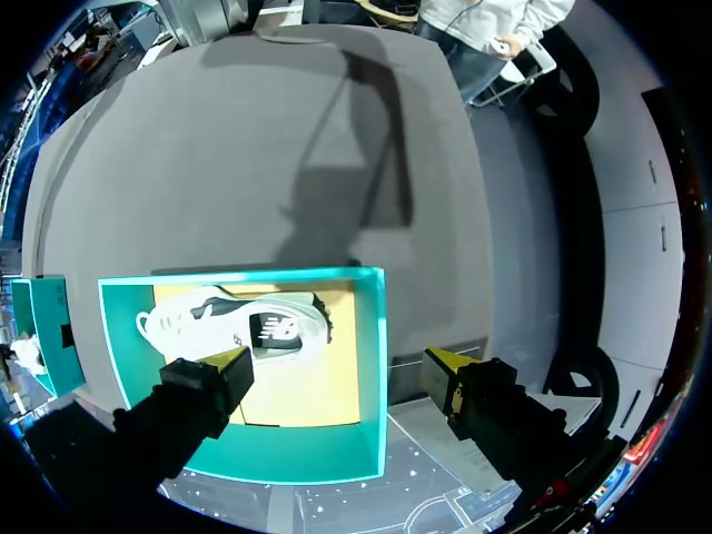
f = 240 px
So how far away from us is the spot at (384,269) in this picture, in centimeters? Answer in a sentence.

The spot at (384,269) has a depth from the camera of 37.6 centimetres.

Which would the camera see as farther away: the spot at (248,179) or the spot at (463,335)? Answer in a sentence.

Comparing the spot at (248,179) with the spot at (463,335), the object at greater depth is the spot at (463,335).

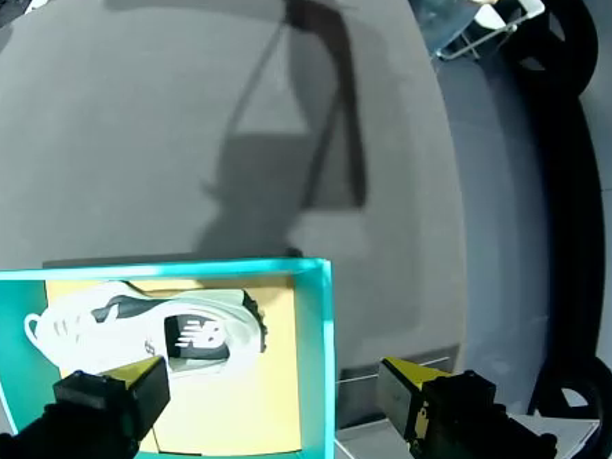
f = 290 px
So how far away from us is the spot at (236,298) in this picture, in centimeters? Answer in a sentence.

The spot at (236,298) has a depth from the camera of 33.3 centimetres.

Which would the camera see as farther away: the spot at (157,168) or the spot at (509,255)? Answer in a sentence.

Comparing the spot at (157,168) with the spot at (509,255), the object at greater depth is the spot at (509,255).

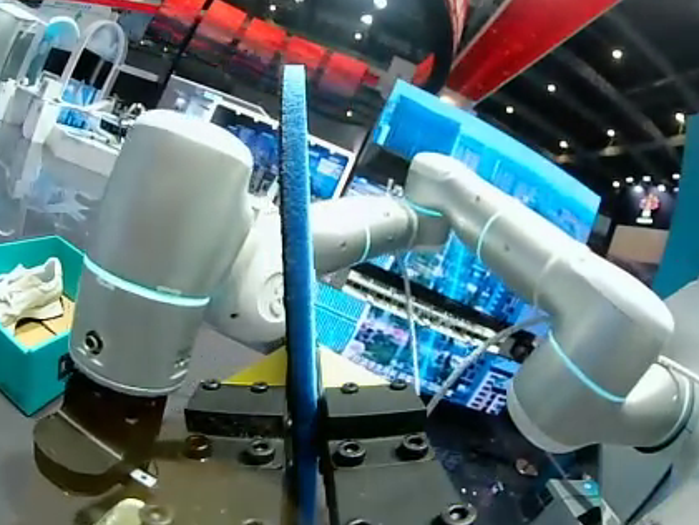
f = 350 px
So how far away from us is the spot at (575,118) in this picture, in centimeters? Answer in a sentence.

The spot at (575,118) has a depth from the camera of 535.6 centimetres.

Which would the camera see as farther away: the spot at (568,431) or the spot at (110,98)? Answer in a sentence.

Comparing the spot at (568,431) with the spot at (110,98), the object at greater depth is the spot at (110,98).

